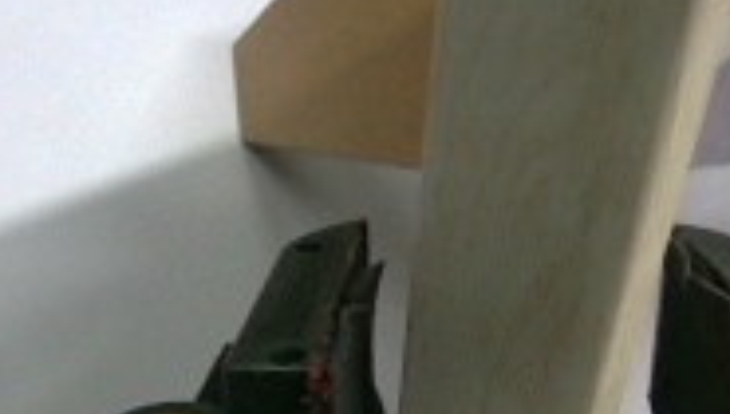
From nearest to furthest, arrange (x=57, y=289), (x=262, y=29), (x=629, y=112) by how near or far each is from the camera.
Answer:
(x=629, y=112)
(x=57, y=289)
(x=262, y=29)

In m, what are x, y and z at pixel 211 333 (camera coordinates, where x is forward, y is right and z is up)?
(0.222, -0.039, -0.033)

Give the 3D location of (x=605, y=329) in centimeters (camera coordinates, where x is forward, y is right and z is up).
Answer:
(7.3, 2.1, -1.1)

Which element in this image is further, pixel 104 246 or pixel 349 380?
pixel 104 246

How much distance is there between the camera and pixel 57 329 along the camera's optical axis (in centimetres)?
20.7

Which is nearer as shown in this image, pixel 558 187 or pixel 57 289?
pixel 558 187

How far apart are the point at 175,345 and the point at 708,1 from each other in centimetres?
17.8

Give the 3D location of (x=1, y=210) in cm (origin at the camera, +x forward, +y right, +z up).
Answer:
(22.4, -9.1, -0.1)

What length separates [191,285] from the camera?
230 mm

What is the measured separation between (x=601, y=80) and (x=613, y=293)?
18mm

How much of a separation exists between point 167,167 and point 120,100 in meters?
0.028

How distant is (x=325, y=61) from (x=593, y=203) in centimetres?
18.7

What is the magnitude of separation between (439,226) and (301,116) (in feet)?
0.594

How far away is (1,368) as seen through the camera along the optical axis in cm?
19.6

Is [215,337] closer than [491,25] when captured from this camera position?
No

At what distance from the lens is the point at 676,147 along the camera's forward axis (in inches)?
2.62

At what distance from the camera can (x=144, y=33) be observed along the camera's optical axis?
0.290 meters

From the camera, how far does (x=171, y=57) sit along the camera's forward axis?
28.7 cm

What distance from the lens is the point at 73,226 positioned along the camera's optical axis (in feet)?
0.751

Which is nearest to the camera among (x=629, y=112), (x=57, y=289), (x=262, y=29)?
(x=629, y=112)

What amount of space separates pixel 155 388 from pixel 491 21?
0.528 feet

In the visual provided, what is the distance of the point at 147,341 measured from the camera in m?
0.215

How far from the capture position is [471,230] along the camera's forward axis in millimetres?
76
